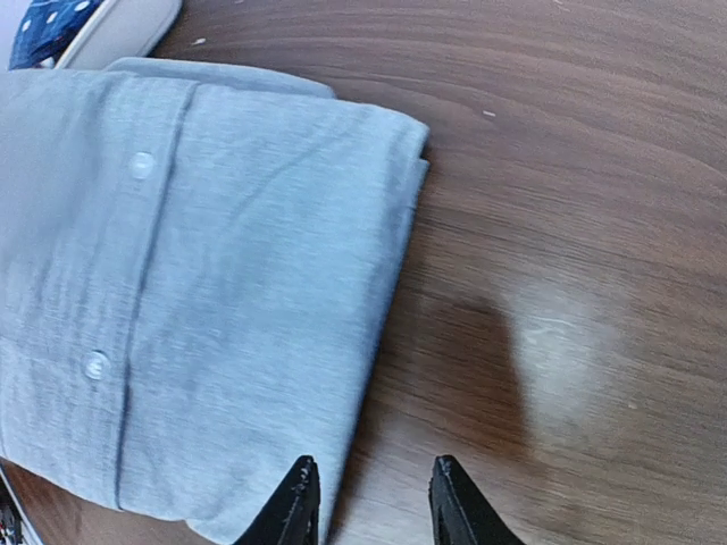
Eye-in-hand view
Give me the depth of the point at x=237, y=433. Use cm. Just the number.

13.9

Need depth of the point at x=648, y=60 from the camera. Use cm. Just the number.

13.7

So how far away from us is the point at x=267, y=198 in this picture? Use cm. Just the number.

15.2

